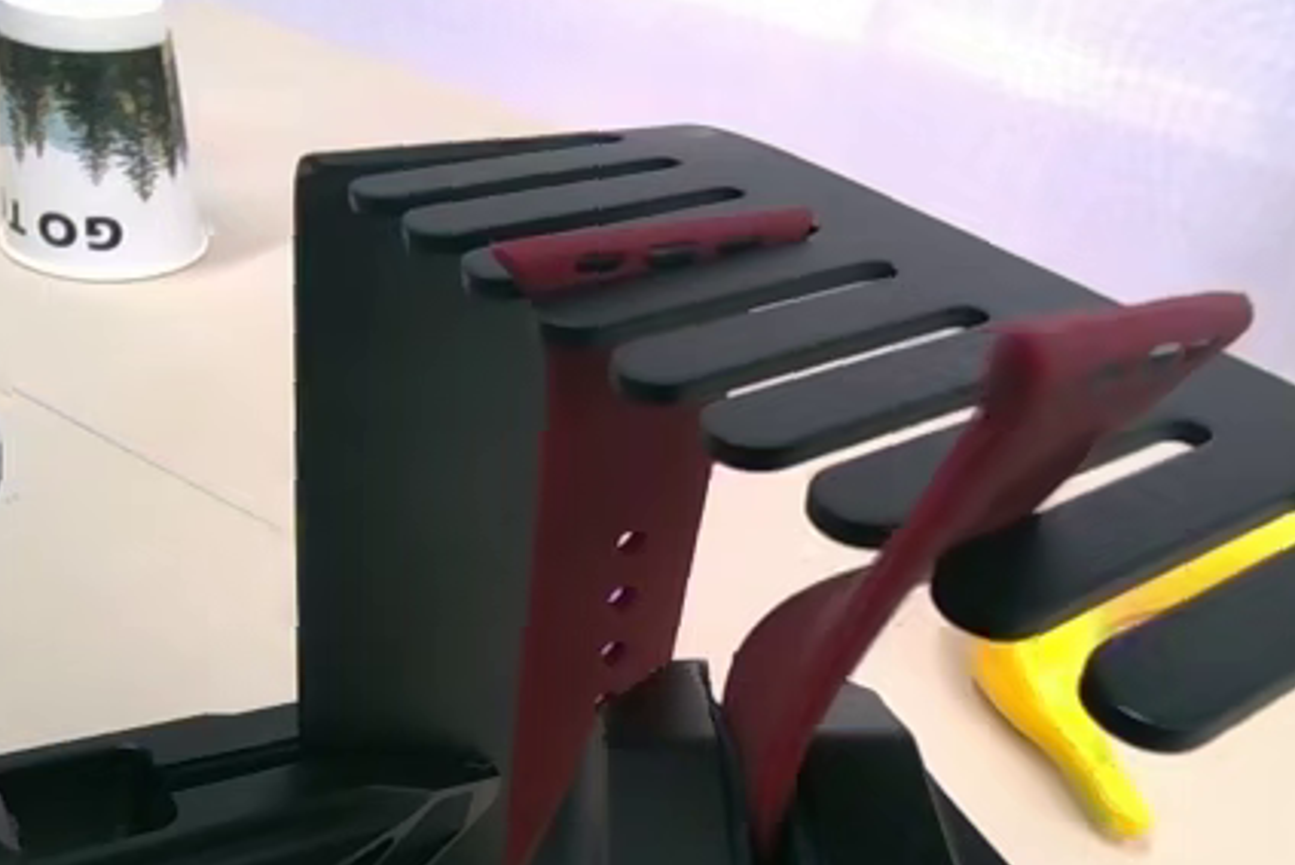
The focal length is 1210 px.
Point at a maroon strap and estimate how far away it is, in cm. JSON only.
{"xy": [1070, 380], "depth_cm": 6.0}
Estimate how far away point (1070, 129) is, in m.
0.751
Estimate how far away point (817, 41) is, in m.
0.794
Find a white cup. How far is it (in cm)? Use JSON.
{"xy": [99, 209], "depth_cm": 44.0}
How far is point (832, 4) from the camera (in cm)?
77.8
